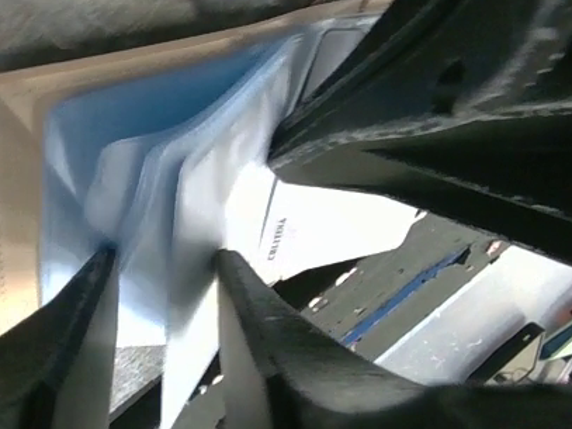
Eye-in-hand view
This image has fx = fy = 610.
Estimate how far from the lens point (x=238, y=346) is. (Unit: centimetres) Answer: 9.6
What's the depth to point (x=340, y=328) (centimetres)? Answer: 30.2
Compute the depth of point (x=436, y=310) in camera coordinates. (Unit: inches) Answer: 14.6
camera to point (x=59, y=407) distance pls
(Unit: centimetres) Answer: 6.4
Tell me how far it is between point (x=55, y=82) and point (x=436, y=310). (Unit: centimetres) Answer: 30.0
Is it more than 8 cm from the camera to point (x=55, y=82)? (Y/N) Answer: Y.
